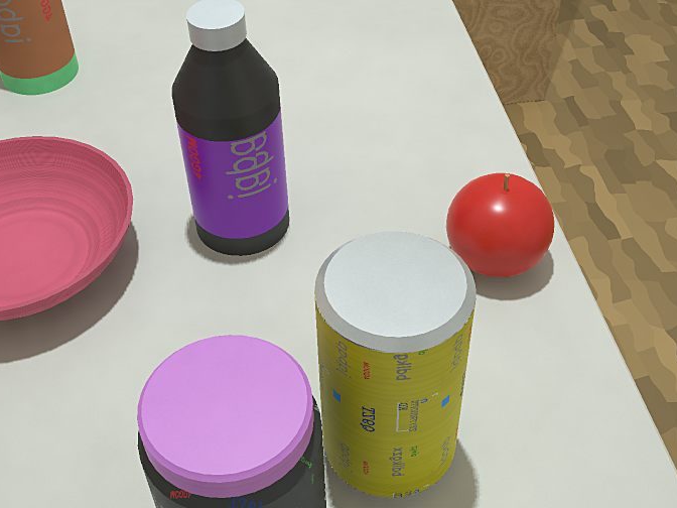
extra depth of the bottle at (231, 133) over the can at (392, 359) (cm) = 12.8
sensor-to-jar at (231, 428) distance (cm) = 34.1
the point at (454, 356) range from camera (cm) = 37.4
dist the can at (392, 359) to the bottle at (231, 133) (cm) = 18.4
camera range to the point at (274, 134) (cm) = 50.8
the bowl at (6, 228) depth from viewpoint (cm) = 57.1
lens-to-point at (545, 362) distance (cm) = 49.7
